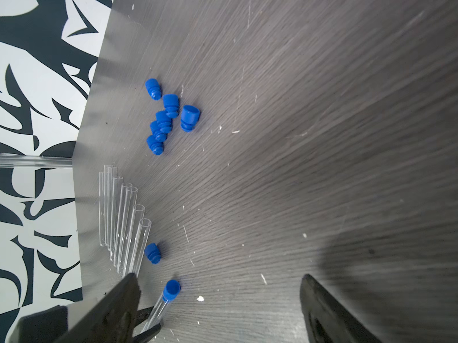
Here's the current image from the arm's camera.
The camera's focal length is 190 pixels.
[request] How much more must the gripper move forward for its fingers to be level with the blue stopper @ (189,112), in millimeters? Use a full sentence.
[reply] Ignoring sideways offset, the blue stopper @ (189,112) is ahead of the fingertips along the gripper's axis by 112 mm.
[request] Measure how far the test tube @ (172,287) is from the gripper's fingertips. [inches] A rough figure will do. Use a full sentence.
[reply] Right now, the test tube @ (172,287) is 5 in from the gripper tips.
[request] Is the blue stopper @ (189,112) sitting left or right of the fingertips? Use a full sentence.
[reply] In the photo, the blue stopper @ (189,112) is found to the left of the gripper.
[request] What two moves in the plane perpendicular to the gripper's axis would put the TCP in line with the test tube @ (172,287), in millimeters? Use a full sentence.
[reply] Aligning the claw with the test tube @ (172,287) in the gripper frame takes 57 mm to the left and 104 mm down.
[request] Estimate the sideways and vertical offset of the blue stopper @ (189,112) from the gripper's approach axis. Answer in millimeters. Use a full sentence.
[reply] To line the gripper up with the blue stopper @ (189,112) in its own frame, it should move 33 mm to the left and 57 mm up.
